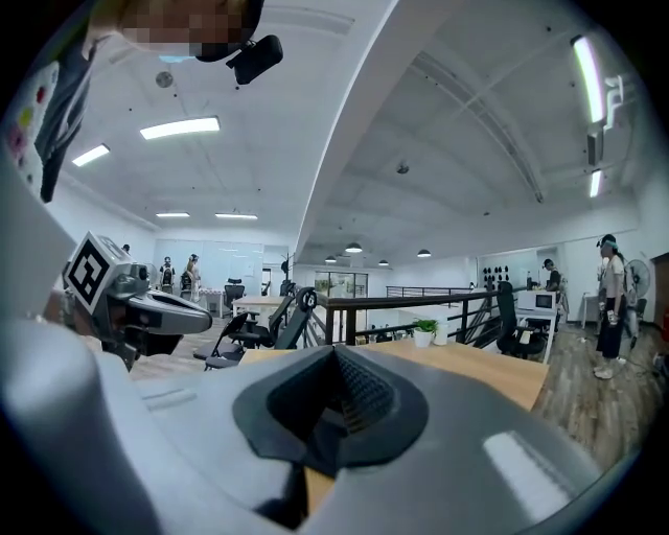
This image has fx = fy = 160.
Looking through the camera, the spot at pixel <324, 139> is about 8.3 feet away.
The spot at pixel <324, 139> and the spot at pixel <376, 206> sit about 9.8 feet from each other.
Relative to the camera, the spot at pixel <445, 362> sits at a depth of 2.0 feet.
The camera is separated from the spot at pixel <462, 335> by 4.8 feet.
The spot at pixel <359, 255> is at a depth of 22.4 feet.
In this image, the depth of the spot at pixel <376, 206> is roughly 16.4 feet.
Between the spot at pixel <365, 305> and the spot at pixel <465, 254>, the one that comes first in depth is the spot at pixel <365, 305>.
